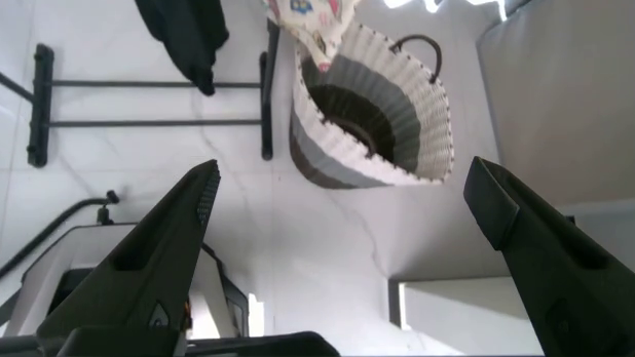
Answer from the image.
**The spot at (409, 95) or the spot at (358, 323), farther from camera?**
The spot at (358, 323) is the farther one.

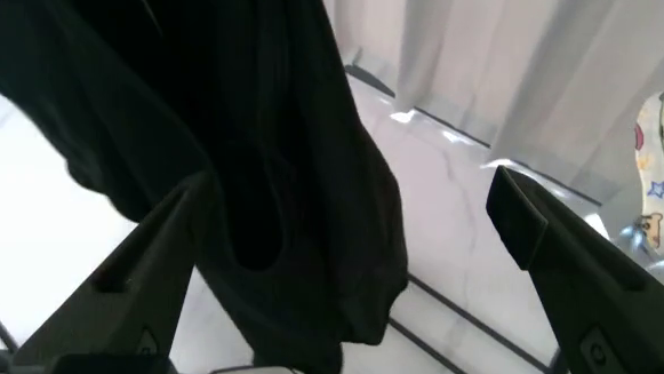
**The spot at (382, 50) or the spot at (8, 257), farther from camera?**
The spot at (382, 50) is the farther one.

